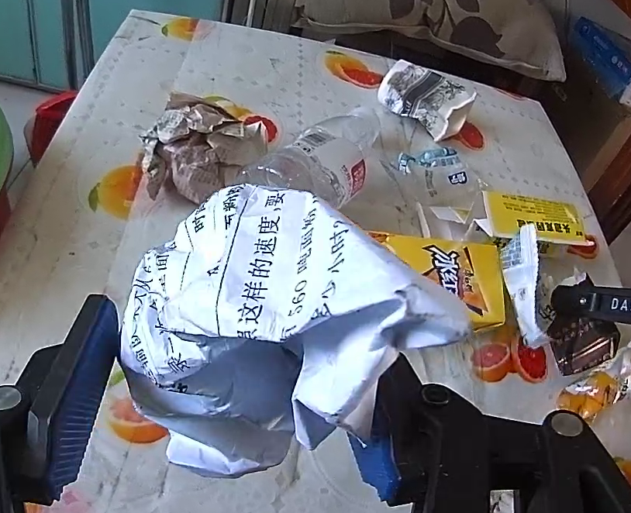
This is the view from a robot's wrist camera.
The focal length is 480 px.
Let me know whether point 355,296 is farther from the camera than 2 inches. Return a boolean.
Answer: True
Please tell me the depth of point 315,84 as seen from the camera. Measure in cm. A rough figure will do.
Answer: 46 centimeters.
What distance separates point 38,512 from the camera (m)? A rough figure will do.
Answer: 0.19 meters.
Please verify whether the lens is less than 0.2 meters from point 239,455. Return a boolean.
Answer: True
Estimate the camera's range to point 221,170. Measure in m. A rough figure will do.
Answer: 0.31 meters.
